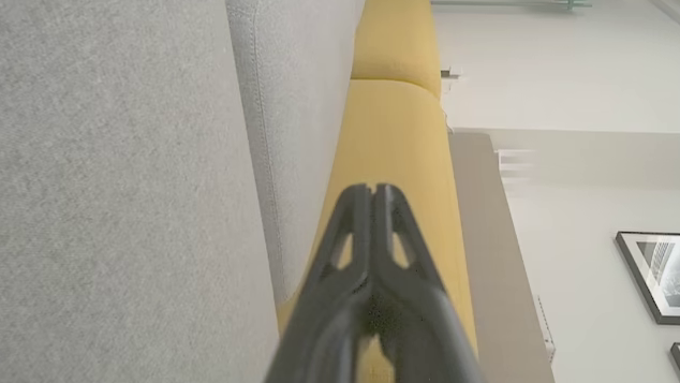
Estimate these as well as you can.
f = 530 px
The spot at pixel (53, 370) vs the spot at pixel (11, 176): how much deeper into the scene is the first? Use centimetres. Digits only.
2.6
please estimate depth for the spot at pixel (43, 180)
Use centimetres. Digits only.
18.6
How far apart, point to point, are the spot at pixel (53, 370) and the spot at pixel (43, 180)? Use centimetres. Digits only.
6.9
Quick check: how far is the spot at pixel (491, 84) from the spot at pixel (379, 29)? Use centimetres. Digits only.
65.6
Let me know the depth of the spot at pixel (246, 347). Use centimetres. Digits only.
42.8
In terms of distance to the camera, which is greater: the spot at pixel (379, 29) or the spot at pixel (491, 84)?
spot at pixel (491, 84)
